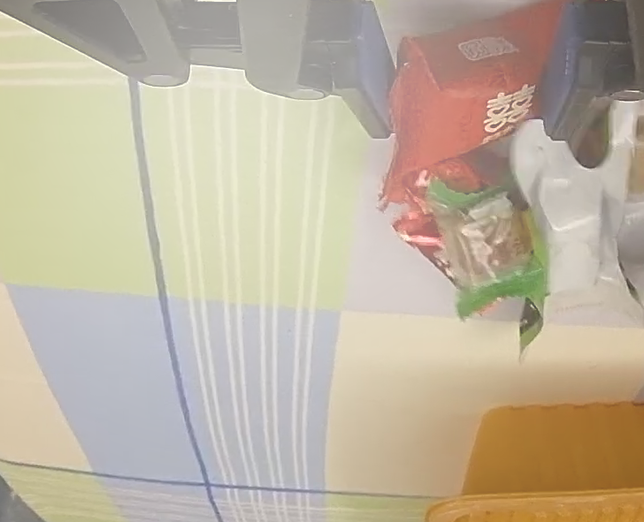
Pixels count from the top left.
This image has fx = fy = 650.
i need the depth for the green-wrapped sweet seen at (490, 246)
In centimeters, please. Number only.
18.3
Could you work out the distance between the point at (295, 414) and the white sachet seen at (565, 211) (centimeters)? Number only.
18.7
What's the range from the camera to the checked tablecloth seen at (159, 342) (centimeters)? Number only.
28.4
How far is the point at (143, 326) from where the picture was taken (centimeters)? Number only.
27.7
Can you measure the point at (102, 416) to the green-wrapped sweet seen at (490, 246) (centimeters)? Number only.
24.3
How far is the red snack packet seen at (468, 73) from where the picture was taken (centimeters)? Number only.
14.4
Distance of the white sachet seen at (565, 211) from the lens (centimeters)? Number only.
17.7
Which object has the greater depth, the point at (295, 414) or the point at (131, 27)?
point at (295, 414)
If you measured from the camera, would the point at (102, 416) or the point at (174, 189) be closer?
point at (174, 189)
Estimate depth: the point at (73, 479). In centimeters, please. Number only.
39.8
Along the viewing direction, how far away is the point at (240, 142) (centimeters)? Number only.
20.4
